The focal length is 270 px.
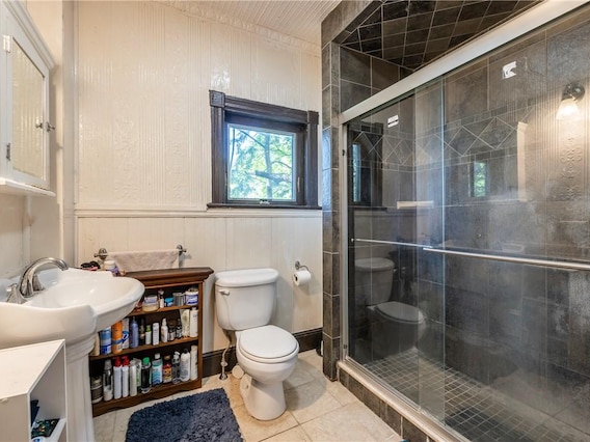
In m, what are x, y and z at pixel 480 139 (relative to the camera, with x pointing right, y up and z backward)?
(1.21, 0.53, -1.78)

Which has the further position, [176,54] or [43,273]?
[176,54]

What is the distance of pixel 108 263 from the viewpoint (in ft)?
5.04

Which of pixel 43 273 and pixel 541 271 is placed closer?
pixel 43 273

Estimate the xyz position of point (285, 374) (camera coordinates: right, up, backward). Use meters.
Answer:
(-0.05, -0.81, -1.45)

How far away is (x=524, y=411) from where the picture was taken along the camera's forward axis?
1506 mm

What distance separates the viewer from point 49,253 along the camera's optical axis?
1382 millimetres

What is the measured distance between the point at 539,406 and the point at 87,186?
2.83 metres

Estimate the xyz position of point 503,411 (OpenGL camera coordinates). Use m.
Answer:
(1.17, -1.07, -1.52)

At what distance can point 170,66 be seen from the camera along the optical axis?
5.92 feet

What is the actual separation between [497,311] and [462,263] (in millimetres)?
351

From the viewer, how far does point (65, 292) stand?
4.03 feet

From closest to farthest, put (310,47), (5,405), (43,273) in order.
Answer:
(5,405)
(43,273)
(310,47)

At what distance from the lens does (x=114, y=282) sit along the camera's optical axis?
1.28 meters

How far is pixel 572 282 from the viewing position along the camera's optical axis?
143 centimetres

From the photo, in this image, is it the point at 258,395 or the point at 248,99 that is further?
the point at 248,99

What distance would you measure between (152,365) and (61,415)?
942mm

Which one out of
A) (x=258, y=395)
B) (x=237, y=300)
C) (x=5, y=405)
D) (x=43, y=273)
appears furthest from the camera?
(x=237, y=300)

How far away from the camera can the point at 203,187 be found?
1890mm

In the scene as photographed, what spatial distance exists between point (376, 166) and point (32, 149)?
1.91 metres

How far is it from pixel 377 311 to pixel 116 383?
5.58ft

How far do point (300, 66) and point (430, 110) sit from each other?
3.59 ft

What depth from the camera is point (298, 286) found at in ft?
7.23
